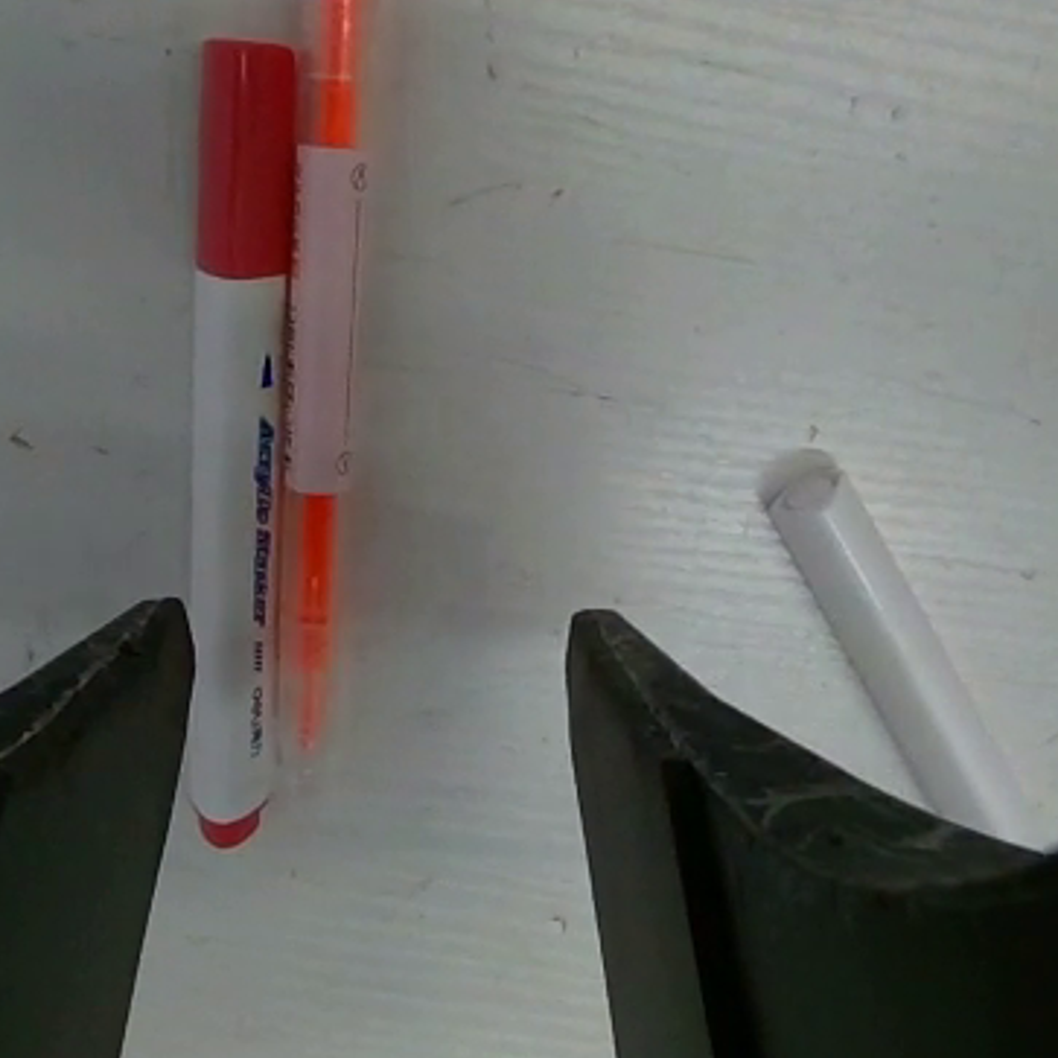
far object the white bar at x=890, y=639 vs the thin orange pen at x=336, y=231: white bar
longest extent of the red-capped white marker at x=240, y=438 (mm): 123
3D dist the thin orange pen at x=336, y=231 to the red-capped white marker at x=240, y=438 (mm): 33
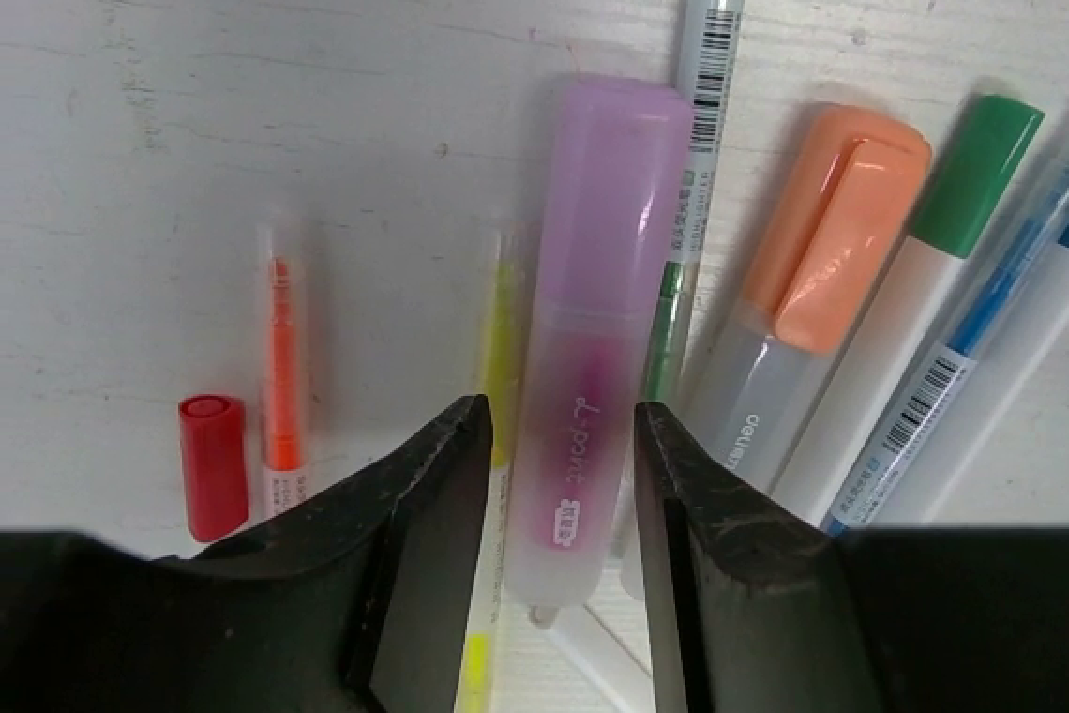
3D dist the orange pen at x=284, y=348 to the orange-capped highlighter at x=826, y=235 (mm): 110
